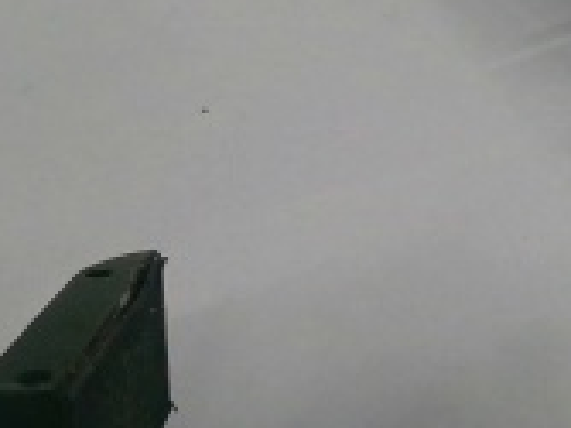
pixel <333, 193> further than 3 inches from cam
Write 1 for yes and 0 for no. 1
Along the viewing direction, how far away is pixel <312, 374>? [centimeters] 12.7 centimeters
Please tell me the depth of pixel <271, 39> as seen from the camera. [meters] 0.191 meters
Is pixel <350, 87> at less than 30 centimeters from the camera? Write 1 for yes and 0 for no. 1
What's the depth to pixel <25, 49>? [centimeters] 18.8 centimeters
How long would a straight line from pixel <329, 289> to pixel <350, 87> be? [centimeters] 5.9 centimeters
